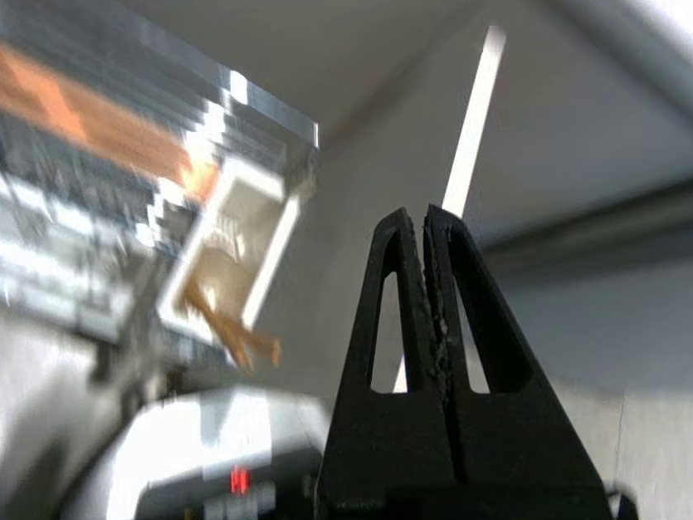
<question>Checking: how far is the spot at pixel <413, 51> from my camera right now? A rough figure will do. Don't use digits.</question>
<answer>fifty-six centimetres</answer>
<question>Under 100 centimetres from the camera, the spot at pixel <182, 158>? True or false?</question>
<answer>true</answer>
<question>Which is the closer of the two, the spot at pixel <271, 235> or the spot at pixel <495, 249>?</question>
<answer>the spot at pixel <271, 235></answer>
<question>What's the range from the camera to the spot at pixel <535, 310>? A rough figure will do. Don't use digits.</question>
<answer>eighty-nine centimetres</answer>
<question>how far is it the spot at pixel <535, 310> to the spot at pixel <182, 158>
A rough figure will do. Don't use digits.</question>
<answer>sixty-four centimetres</answer>
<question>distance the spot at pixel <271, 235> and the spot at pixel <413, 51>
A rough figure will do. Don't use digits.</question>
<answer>twenty-five centimetres</answer>
